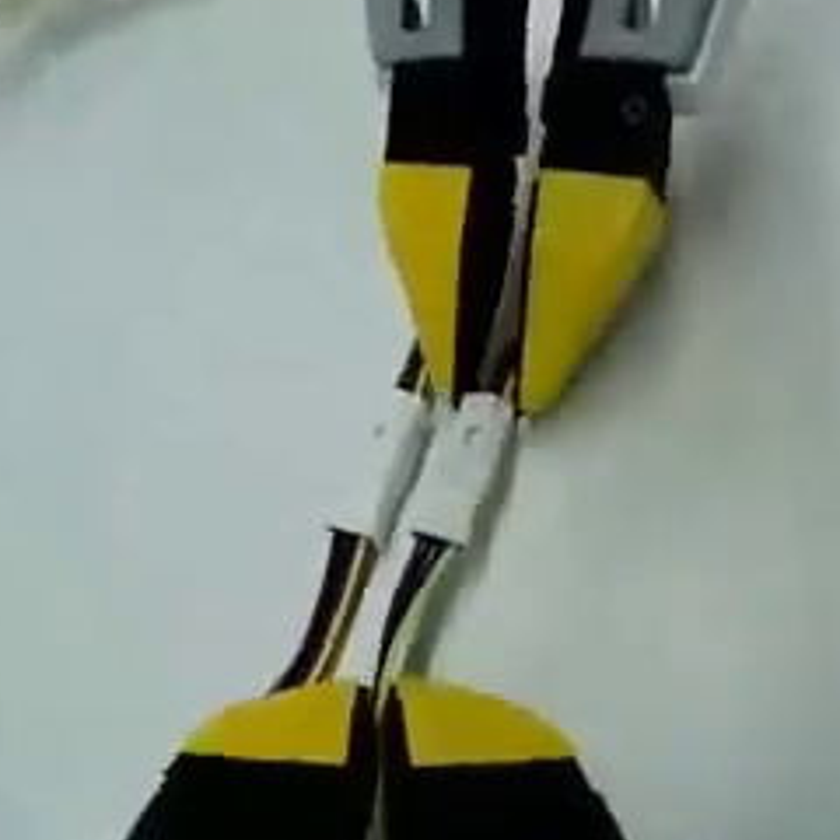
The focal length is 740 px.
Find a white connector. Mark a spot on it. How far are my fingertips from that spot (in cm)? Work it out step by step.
Where the fingertips would meet: pixel (373, 623), depth ≈ 12.4 cm
White connector: pixel (467, 456), depth ≈ 14.2 cm
Ahead = object depth − fingertip depth = 14.2 − 12.4 = 1.8 cm
Right of the fingertips ≈ 1.8 cm
Down from the fingertips ≈ -2.8 cm
Distance = √(ahead² + right² + down²) = √(1.8² + 1.8² + (-2.8)²) = 3.8 cm
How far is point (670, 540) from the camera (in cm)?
12.3
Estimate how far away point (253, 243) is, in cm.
23.3
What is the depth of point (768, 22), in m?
0.21
